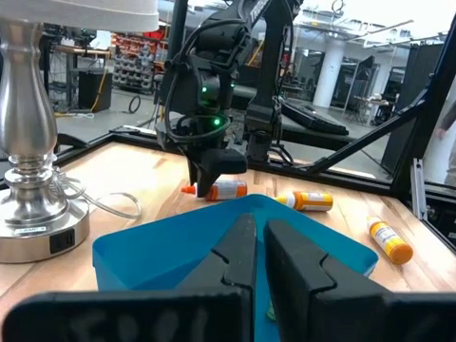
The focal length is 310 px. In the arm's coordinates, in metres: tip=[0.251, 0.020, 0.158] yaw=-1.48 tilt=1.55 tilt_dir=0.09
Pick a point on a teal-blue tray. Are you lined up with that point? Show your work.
Teal-blue tray: pixel (147, 255)
Where the gripper would land if lowered vertically: below the picture
Error right in the picture ≈ -0.079 m
Error up in the picture ≈ 0.184 m
Picture right, in the arm's axes = (cos(yaw), sin(yaw)) = (cos(-1.48), sin(-1.48)) = (0.091, -0.996)
Picture up, in the arm's axes = (-sin(yaw), cos(yaw)) = (0.996, 0.091)
Move = error right × picture right + error up × picture up = -0.079 × (0.091, -0.996) + 0.184 × (0.996, 0.091) = (0.176, 0.095) m
New position = tip + move = (0.251, 0.020) + (0.176, 0.095) = (0.427, 0.115) m
Distance to move = √(0.176² + 0.095²) = 0.200 m
Lined up (within 0.02 m)? 0.200 ≥ 0.02, so no
